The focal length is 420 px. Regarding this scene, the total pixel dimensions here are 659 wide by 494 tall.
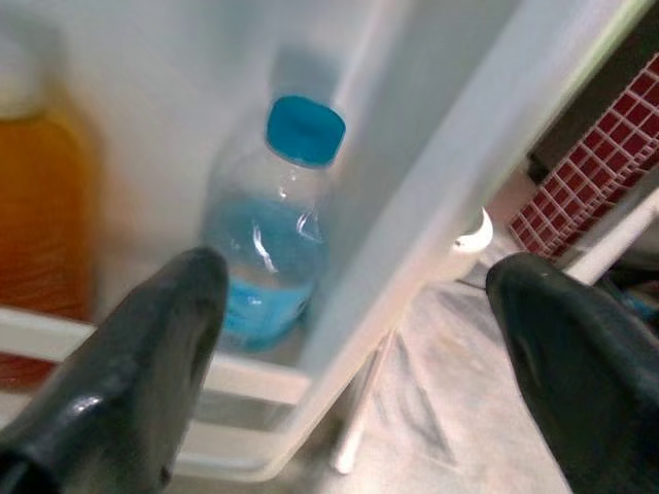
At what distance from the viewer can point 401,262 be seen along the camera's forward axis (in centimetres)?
14.5

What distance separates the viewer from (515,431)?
744 mm

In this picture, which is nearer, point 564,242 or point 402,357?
point 402,357

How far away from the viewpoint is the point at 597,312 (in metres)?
0.068

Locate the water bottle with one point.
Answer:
(272, 241)

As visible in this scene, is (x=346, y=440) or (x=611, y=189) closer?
(x=346, y=440)

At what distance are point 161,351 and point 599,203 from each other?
1203 millimetres

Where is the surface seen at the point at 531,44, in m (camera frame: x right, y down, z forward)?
(0.051, -0.050, 0.103)

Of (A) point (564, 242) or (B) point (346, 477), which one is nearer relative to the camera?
(B) point (346, 477)

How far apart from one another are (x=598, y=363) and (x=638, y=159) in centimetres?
115.3

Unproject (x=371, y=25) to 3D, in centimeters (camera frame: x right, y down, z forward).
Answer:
(1.8, -9.1, 17.1)

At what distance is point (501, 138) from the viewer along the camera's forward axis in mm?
110

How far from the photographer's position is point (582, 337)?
0.220 ft

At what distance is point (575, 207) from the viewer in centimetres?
109.1

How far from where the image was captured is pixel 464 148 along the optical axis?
12.1cm

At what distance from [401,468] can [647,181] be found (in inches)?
34.70

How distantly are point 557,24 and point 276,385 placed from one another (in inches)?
6.51

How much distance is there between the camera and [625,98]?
3.334 ft
